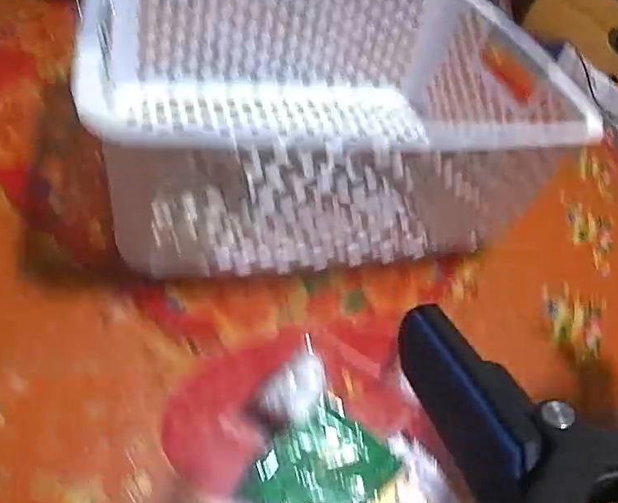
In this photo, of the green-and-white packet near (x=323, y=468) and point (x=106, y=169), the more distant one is the green-and-white packet near (x=323, y=468).
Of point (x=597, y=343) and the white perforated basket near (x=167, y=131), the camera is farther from point (x=597, y=343).
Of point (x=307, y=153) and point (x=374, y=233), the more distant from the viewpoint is point (x=374, y=233).
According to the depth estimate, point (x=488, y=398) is 3 inches from the camera.
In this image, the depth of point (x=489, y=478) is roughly 3 inches.
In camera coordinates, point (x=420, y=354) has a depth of 4 inches.
